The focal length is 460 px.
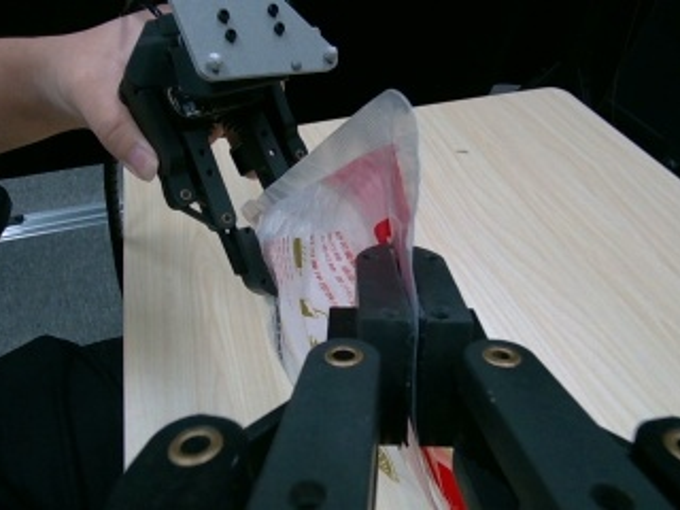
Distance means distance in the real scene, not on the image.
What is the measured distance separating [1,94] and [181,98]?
14.0 cm

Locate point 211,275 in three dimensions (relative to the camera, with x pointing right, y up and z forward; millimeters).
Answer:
(-113, -18, 413)

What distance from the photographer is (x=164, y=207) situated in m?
0.47

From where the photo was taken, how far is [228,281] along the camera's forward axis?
409mm

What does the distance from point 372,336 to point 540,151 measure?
1.750 ft

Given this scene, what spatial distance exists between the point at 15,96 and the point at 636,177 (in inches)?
22.55

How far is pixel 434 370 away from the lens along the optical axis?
7.8cm

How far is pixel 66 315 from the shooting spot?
3.643ft

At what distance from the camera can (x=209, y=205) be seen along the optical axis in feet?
0.73

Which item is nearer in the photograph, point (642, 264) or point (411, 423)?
point (411, 423)

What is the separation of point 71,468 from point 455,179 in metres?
0.44

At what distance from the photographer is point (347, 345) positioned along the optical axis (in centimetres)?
7.4

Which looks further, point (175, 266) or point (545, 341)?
point (175, 266)

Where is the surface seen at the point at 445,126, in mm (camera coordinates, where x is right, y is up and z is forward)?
(133, 162, 576)

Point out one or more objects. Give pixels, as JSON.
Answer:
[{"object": "bag", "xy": [332, 236]}]

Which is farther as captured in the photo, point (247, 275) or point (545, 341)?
point (545, 341)

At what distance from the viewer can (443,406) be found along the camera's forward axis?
7.8 cm

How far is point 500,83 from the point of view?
1534mm
